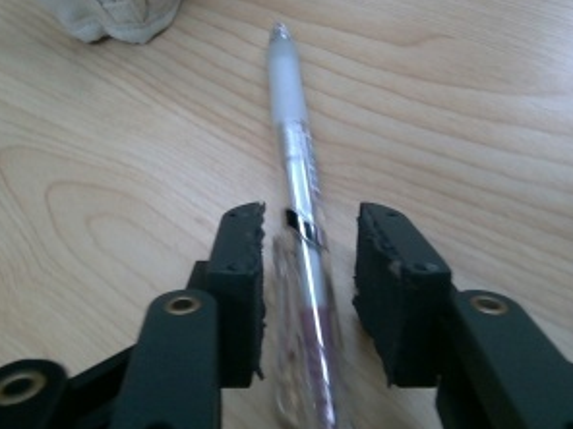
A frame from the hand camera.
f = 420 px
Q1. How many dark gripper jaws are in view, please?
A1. There are two dark gripper jaws in view.

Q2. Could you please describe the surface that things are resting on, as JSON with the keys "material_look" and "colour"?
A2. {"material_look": "wood grain", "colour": "light tan"}

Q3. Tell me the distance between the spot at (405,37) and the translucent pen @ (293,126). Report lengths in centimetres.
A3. 6.4 cm

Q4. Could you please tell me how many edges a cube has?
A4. Twelve edges.

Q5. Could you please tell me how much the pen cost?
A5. Sorry, I can't tell from a photo.

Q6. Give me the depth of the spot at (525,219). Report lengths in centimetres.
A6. 11.8 cm

